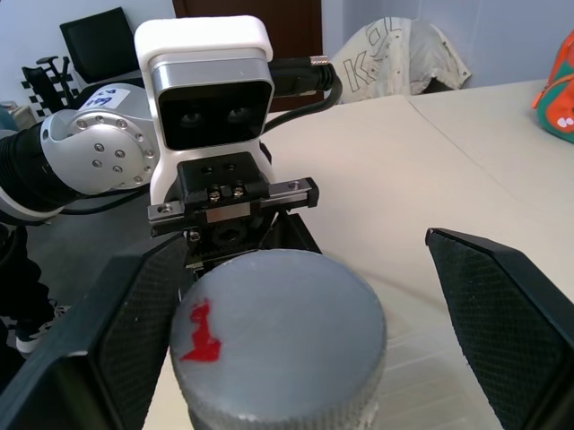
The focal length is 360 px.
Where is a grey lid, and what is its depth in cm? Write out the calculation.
Location: (298, 324)
Opposite edges: (171, 339), (386, 339)
Apparent size = 386 - 171 = 215 px
Real size ≈ 4.4 cm
Distance from the camera = focal length * real size / apparent size = 360 * 4.4 / 215 = 7.4 cm
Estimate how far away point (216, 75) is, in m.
0.115
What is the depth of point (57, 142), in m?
0.206
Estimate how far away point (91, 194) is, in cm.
23.2
